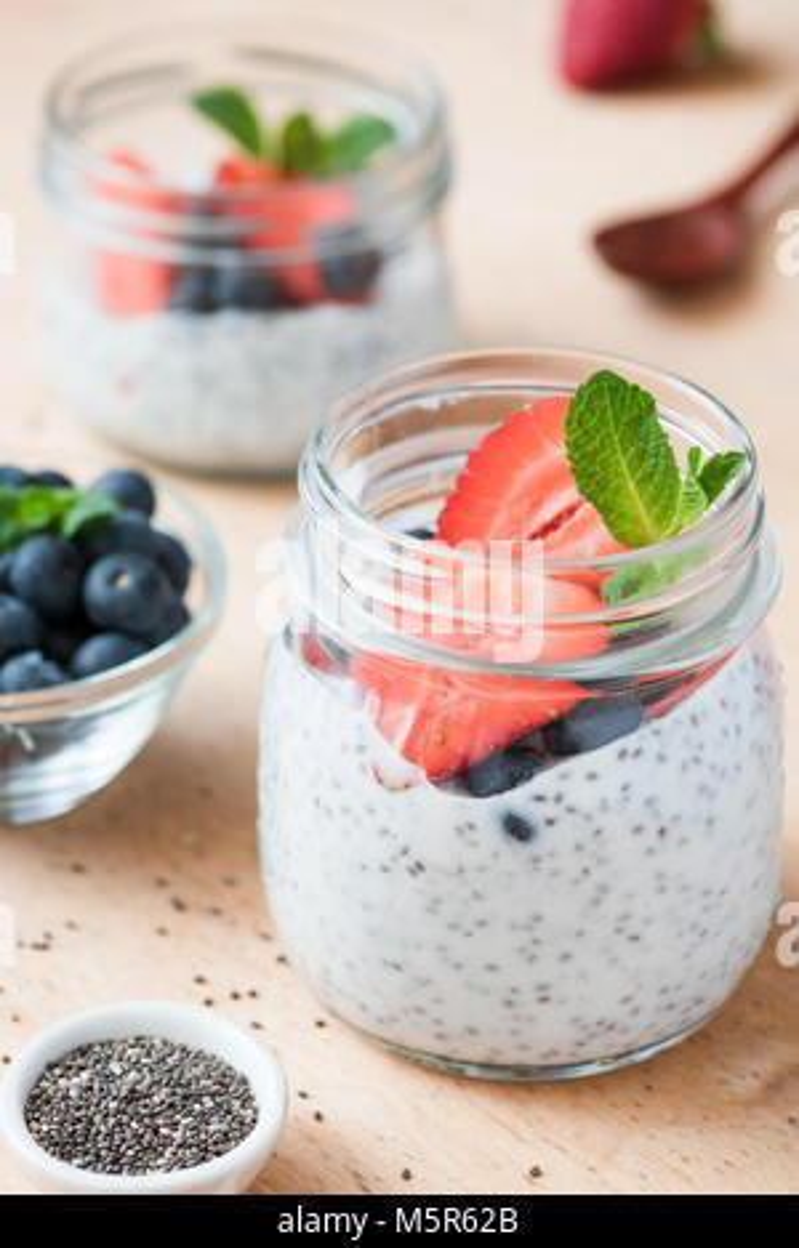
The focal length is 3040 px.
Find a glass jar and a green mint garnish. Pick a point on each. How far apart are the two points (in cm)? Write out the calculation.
Glass jar: at (544, 810), depth ≈ 46.1 cm
Green mint garnish: at (637, 477), depth ≈ 46.6 cm
Offset in the image plane ≈ 5.3 cm
Depth offset = 46.6 - 46.1 = 0.5 cm
Total distance = √(offset in the image plane² + depth offset²) = √(5.3² + 0.5²) = 5.3 cm
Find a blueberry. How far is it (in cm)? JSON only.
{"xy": [595, 725], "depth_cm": 46.1}
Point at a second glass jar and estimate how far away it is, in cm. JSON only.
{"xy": [235, 254], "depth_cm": 64.0}
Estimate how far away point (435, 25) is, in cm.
89.0
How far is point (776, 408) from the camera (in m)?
0.686
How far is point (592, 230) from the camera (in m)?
0.764
